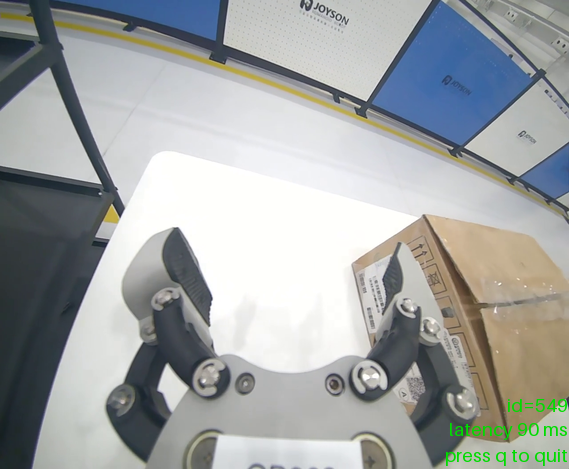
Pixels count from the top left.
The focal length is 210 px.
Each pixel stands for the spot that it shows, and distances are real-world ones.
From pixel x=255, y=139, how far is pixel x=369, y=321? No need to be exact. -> 1404 mm.
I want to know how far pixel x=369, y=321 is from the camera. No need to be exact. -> 333 mm.
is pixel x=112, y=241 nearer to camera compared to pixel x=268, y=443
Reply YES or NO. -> NO.
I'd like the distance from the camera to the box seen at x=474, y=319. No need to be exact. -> 202 mm.
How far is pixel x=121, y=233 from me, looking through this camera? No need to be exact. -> 281 mm.
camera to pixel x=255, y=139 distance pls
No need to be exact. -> 1435 mm.
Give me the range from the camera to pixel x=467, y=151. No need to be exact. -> 2695 mm.
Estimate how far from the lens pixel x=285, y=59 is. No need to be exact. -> 1830 mm.
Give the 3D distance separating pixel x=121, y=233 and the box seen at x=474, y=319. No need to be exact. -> 430 mm.
